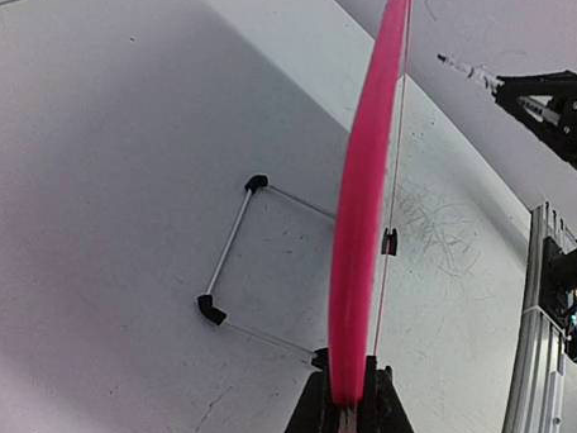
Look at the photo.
The pink strip at column 358, row 231 sits 49 mm from the gripper's fingertips.
